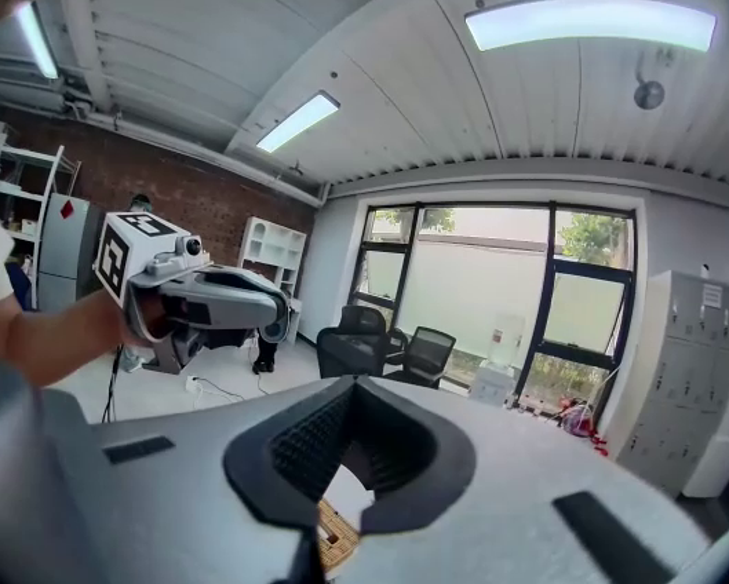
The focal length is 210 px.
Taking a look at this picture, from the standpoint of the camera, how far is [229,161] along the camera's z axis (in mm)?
2239

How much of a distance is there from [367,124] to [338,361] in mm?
2236

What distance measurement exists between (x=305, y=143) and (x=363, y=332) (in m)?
2.537

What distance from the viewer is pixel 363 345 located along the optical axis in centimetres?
131.0

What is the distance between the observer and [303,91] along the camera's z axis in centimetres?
137.5

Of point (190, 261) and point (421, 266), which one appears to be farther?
point (421, 266)

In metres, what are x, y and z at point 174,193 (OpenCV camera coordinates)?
(-2.697, -1.355, 2.090)

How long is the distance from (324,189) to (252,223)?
1.499 metres

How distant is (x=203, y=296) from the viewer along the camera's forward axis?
12.9 centimetres

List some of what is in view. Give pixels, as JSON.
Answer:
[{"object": "box", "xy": [336, 532]}]

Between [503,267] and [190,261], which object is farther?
[503,267]

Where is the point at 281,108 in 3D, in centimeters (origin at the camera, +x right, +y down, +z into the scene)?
(-86.0, -192.4, 160.8)

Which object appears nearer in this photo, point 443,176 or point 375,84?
point 375,84

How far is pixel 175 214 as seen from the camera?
7.158 feet

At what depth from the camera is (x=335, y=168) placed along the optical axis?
2881 millimetres

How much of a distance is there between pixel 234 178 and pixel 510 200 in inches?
154.58

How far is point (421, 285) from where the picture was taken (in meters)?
2.828

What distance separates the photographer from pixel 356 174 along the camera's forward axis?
2.968 metres
